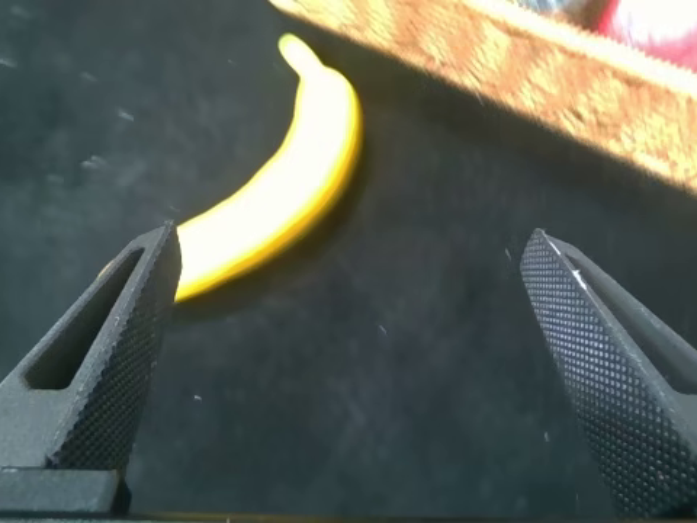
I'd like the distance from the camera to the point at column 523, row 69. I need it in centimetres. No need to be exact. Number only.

23

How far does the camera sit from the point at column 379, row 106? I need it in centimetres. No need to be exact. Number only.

27

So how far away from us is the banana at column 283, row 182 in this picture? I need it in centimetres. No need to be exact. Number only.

24

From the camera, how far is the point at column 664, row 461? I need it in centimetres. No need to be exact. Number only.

8

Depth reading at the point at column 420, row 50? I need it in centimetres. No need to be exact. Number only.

26

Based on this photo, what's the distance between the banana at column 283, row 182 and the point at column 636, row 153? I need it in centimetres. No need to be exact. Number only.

18

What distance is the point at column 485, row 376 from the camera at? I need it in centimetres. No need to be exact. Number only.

24

